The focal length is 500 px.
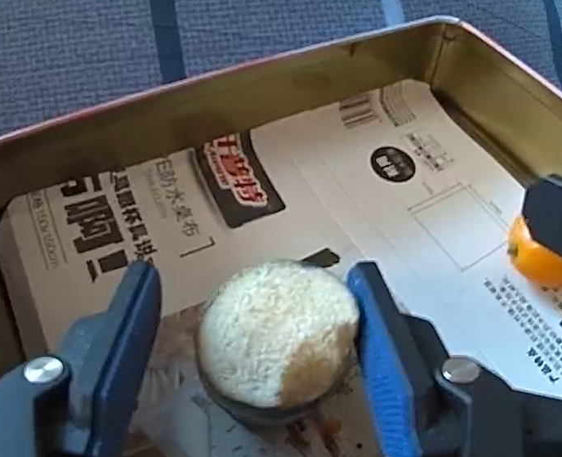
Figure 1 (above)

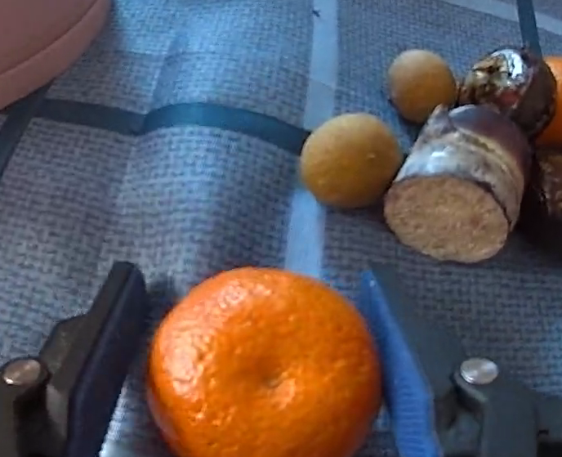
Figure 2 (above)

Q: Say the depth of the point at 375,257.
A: 0.140 m
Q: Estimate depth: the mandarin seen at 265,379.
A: 0.088 m
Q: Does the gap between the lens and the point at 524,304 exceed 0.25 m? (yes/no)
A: No
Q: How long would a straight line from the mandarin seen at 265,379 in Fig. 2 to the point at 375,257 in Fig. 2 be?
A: 0.063 m
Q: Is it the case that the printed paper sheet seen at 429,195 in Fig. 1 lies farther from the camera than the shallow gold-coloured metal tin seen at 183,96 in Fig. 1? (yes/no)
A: Yes
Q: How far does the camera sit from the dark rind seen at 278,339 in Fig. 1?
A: 0.104 m
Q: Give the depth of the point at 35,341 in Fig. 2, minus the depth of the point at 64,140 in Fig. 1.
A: -0.036 m
